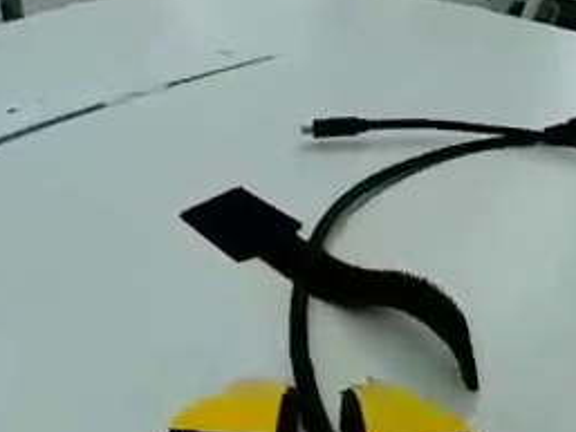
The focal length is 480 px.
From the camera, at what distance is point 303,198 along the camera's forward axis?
8.63 inches

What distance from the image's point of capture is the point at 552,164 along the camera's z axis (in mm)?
240

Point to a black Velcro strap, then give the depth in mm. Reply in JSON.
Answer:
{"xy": [332, 267], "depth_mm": 168}

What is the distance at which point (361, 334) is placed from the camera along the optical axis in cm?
15.1

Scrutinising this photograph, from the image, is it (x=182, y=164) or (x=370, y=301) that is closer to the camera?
(x=370, y=301)

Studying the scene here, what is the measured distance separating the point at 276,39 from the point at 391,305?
1.279ft

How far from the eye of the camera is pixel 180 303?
16.5 cm

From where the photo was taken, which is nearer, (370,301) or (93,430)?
(93,430)

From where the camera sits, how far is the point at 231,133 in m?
0.281

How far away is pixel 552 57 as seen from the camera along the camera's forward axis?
436mm

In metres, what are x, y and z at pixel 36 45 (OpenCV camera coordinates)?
(-0.325, -0.207, 0.514)

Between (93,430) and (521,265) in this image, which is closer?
(93,430)

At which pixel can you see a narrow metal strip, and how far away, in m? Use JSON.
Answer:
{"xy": [117, 101], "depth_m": 0.329}

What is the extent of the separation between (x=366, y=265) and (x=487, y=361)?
2.40 inches

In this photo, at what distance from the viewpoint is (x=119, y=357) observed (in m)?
0.143

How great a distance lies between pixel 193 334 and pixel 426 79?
0.295 m

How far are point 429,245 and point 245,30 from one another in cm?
40.7

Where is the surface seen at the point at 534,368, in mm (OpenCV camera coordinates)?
(78, 51, 132)

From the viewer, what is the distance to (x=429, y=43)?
0.462 meters
